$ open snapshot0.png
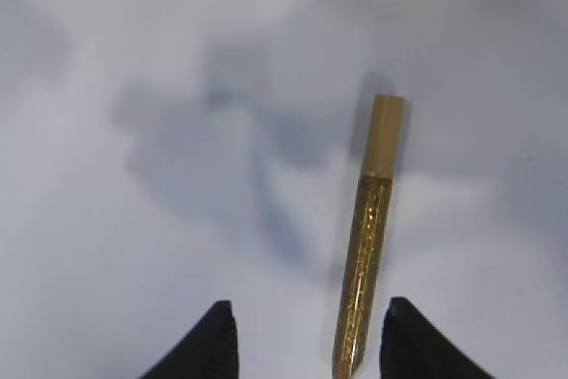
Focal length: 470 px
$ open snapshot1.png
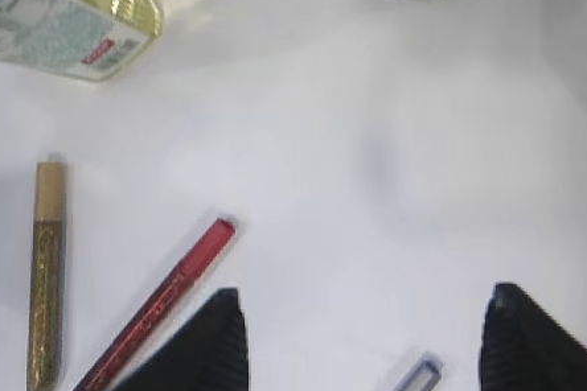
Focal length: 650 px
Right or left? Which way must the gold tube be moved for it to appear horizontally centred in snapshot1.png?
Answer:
right
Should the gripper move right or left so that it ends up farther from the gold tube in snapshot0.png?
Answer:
left
